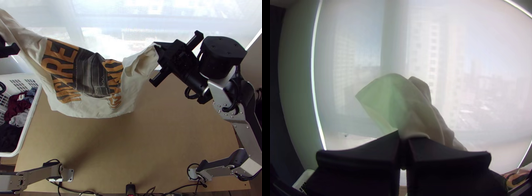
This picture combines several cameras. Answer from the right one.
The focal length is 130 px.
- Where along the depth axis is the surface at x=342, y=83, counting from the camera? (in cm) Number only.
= 69.3
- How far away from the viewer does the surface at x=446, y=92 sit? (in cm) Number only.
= 65.6
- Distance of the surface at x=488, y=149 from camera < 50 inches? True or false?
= True
